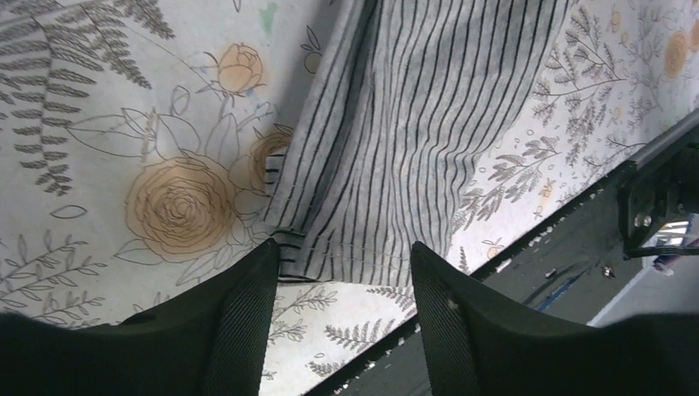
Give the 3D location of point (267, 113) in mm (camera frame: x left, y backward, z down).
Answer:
(33, -150, -34)

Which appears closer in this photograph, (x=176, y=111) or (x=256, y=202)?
(x=176, y=111)

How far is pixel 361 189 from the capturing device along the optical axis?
0.546 ft

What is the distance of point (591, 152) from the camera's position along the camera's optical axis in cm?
27.8

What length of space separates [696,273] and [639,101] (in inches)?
11.36

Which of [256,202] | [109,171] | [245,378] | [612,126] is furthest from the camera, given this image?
[612,126]

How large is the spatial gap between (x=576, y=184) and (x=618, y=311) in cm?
16.7

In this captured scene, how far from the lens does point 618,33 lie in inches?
10.43

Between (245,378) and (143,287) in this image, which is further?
(143,287)

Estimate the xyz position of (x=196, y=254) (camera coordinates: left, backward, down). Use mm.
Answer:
(61, -146, 22)

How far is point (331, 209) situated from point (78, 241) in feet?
0.308

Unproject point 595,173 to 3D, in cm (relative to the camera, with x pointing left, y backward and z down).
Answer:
(-19.4, -28.7, -1.9)

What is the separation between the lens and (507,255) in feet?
0.822

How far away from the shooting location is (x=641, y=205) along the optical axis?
315mm

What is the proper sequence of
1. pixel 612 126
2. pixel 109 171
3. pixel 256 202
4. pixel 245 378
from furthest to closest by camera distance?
1. pixel 612 126
2. pixel 256 202
3. pixel 109 171
4. pixel 245 378

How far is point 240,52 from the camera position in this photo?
14.0 cm

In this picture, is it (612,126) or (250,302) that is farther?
(612,126)

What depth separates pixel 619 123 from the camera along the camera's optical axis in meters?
0.291

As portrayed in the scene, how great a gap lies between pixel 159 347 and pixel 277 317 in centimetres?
12.0

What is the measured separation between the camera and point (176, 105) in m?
0.132

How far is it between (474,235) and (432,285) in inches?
5.11

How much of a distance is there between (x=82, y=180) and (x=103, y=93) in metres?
0.030

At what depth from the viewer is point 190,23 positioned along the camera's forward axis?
0.130 meters
